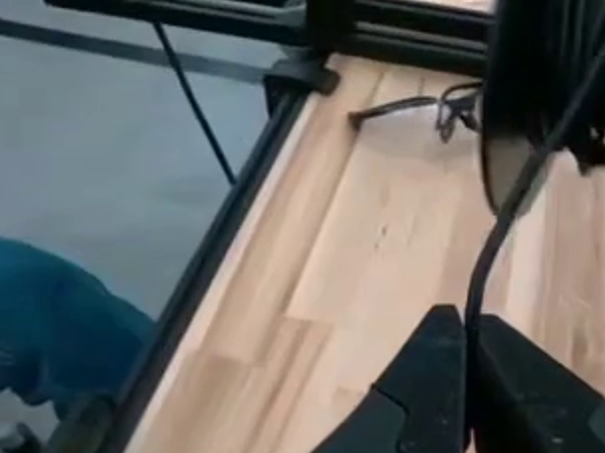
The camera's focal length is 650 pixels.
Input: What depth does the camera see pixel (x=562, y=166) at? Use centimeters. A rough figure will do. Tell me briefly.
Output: 47 cm from the camera.
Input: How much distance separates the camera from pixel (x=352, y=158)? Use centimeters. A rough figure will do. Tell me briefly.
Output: Approximately 49 cm.
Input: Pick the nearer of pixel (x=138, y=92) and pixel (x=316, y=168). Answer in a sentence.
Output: Pixel (x=316, y=168) is nearer the lens.
